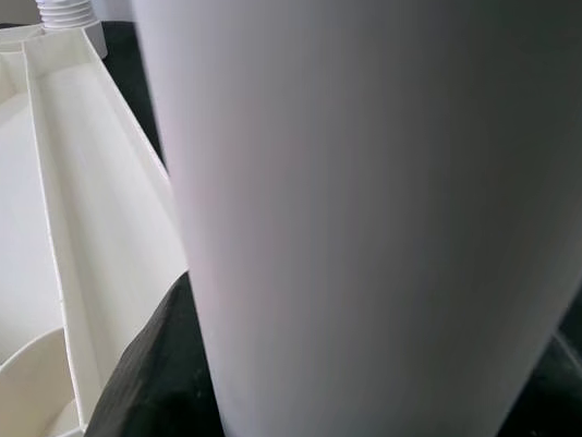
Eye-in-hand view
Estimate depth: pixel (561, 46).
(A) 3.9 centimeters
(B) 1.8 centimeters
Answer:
(A) 3.9 centimeters
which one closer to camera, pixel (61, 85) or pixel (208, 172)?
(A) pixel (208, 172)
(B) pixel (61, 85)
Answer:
(A) pixel (208, 172)
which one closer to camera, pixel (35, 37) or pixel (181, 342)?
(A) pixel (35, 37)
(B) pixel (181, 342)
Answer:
(B) pixel (181, 342)
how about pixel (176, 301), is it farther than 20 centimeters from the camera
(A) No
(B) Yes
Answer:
(A) No
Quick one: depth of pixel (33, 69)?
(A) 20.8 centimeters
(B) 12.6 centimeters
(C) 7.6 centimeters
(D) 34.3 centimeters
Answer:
(D) 34.3 centimeters
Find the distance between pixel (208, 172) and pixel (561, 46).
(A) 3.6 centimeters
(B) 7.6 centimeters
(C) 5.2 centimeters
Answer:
(A) 3.6 centimeters
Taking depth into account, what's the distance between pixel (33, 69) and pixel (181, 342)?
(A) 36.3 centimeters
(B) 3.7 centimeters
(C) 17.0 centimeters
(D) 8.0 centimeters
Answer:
(A) 36.3 centimeters
